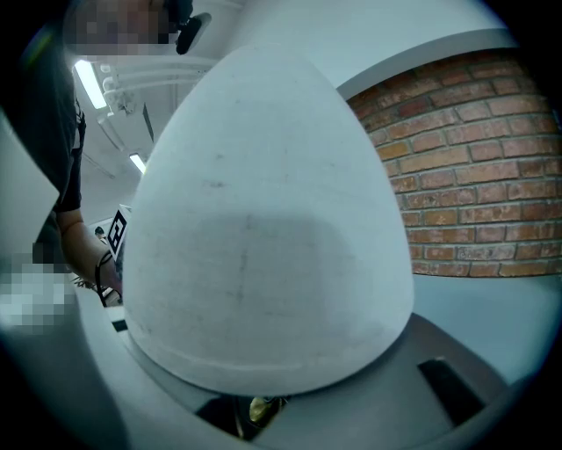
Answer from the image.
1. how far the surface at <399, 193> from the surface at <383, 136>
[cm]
The distance is about 20.6 cm.
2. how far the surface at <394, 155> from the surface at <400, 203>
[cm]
The distance is about 16.6 cm.
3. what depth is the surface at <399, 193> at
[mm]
Roughly 360 mm from the viewpoint.
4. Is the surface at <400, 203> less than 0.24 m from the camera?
No
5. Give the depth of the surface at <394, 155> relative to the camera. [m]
Approximately 0.337 m.
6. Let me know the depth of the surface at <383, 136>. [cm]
It's roughly 34.5 cm from the lens.
